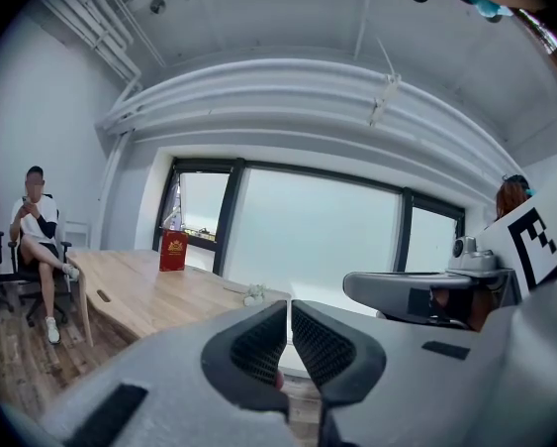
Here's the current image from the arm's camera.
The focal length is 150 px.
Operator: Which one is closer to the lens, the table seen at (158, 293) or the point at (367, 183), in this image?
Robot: table seen at (158, 293)
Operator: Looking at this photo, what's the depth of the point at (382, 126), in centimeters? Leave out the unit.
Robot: 78.7
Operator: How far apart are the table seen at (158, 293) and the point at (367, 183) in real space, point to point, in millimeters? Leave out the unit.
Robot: 1676
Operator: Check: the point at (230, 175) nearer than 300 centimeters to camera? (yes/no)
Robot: Yes.
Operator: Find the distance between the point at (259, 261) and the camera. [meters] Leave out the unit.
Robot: 1.348
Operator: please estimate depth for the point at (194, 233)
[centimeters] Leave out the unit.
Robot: 171.9
